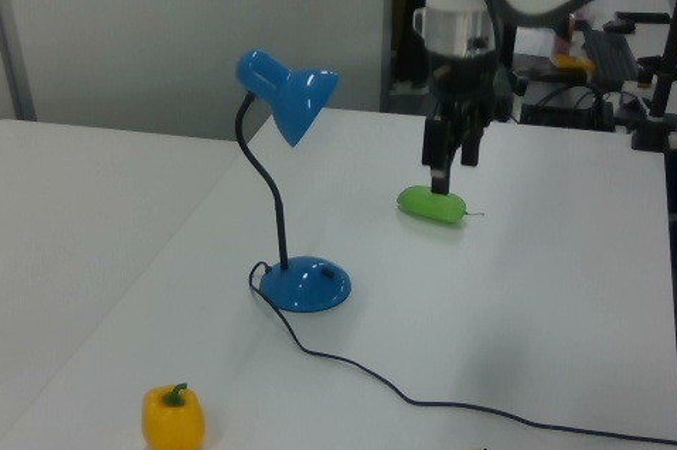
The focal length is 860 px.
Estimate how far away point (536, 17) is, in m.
0.843
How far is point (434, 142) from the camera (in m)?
1.007
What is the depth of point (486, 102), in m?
1.086
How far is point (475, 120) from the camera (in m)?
1.060
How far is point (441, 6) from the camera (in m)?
0.948
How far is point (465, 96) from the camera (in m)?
0.999
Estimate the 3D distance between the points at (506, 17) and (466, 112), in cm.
18.2
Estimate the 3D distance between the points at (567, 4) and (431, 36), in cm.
18.2
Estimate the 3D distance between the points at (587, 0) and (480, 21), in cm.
14.2
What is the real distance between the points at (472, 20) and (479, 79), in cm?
7.2
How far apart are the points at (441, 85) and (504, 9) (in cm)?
15.8
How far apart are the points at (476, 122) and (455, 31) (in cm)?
13.9
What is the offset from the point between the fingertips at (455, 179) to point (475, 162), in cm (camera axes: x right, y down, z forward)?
3.0, -2.6, 2.0
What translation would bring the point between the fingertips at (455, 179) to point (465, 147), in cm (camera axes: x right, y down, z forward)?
1.6, -4.4, 1.8
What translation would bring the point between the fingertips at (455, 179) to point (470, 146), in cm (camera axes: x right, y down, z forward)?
2.3, -4.4, 1.2
